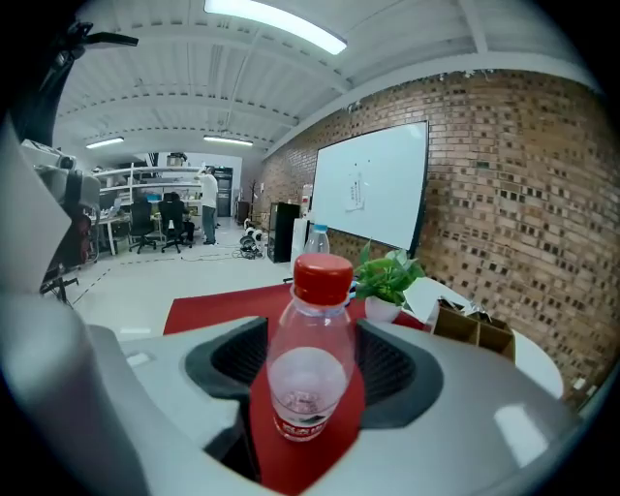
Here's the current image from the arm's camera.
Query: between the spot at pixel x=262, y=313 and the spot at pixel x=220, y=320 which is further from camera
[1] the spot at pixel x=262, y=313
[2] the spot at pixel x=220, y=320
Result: 1
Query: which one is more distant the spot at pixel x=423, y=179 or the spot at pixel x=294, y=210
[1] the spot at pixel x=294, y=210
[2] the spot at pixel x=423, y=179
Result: 1
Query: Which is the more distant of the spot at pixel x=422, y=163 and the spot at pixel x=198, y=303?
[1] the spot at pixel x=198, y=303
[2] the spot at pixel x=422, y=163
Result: 2
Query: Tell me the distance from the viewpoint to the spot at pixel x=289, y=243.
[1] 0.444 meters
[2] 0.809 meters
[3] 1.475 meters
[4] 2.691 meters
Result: 4
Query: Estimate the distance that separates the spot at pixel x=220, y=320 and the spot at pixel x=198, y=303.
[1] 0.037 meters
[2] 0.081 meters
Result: 2
